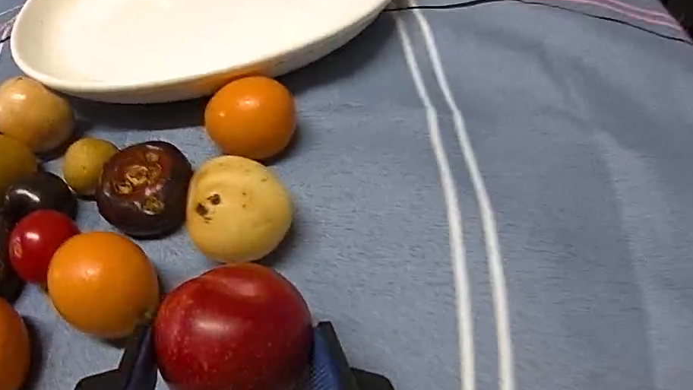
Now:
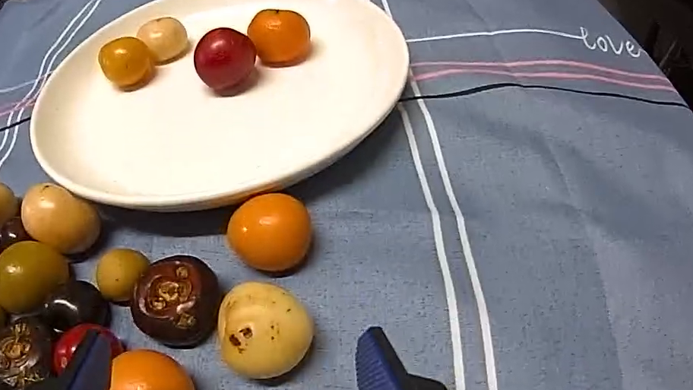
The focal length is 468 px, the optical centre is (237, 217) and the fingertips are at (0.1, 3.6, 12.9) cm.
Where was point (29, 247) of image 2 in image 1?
out of view
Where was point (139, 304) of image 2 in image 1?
[104, 189]
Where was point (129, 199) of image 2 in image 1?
[103, 86]
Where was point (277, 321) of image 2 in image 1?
[249, 188]
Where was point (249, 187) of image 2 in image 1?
[230, 68]
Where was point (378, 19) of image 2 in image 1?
out of view
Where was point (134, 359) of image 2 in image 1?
[90, 240]
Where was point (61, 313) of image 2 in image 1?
[22, 205]
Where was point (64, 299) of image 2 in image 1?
[26, 189]
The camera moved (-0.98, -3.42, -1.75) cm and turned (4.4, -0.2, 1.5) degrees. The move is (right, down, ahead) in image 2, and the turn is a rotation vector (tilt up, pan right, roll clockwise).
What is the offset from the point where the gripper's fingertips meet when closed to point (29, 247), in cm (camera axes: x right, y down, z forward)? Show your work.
Same point in image 1: out of view, so can't triangulate
Estimated depth ≈ 22.3 cm
Right of the camera ≈ -10.7 cm
Down from the camera ≈ 1.5 cm
Offset = (right, down, depth) - fingertips = (-10.7, 1.5, 22.3) - (0.1, 3.6, 12.9) = (-10.8, -2.1, 9.4) cm
Between the fingers? no
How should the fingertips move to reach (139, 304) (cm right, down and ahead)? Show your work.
Same point in image 1: (104, 189)
Lens distortion: small
Corrected for the turn = (104, 189) rotated by (-4.4, 0.2, -1.5) degrees = (106, 228)
Parallax in y = 228 - 304 = -76 px
Pixels from centre = 228 - 217 = 11 px
Depth = (focal length * move down - pixels from centre * move ahead) / parallax = (468 * (-3.42) - 11 * (-1.75)) / (-76) = (-1600.56 - (-19.25)) / (-76) = -1581.31 / (-76) = 20.8 cm
Right of the camera = (x - centre x) * depth / focal length = (139 - 237) * 20.8 / 468 = -4.4 cm
Down from the camera = (y - centre y) * depth / focal length = (304 - 217) * 20.8 / 468 = 3.9 cm
Offset = (right, down, depth) - fingertips = (-4.4, 3.9, 20.8) - (0.1, 3.6, 12.9) = (-4.5, 0.3, 7.9) cm
Between the fingers? no
